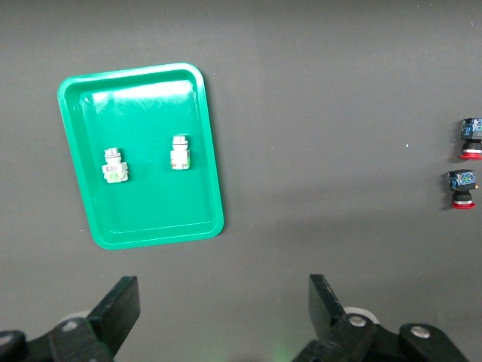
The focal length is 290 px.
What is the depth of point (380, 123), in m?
0.563
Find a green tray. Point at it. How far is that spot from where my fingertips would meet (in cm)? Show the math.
Where the fingertips would meet: at (224, 294), depth ≈ 16.4 cm
Green tray: at (131, 109), depth ≈ 55.1 cm
Forward = object depth - fingertip depth = 55.1 - 16.4 = 38.7 cm
Right of the fingertips ≈ -20.2 cm
Down from the fingertips ≈ -20.3 cm
Distance = √(forward² + right² + down²) = √(38.7² + (-20.2)² + (-20.3)²) = 48.1 cm
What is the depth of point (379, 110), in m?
0.557
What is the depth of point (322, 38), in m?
0.527
